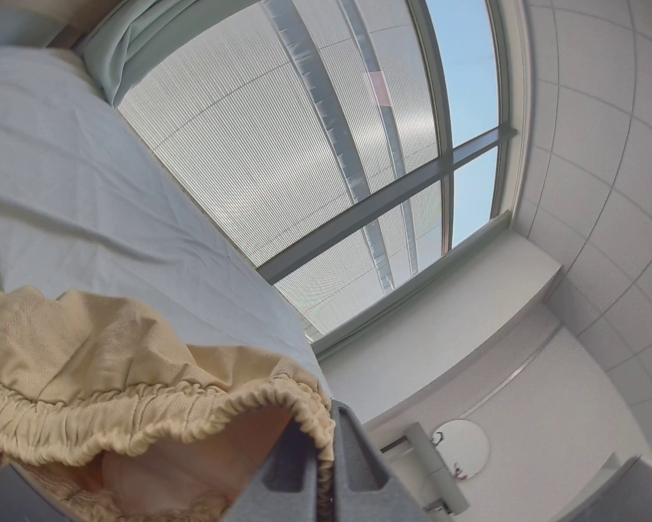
point x=294, y=104 depth value = 1.01 meters
point x=493, y=167 minus point x=251, y=240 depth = 0.64 meters
point x=471, y=358 minus point x=276, y=202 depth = 0.57 meters
range to point x=354, y=250 = 1.72 meters
range point x=389, y=185 to point x=471, y=358 = 1.76 meters
camera depth of point x=389, y=185 = 1.62 meters
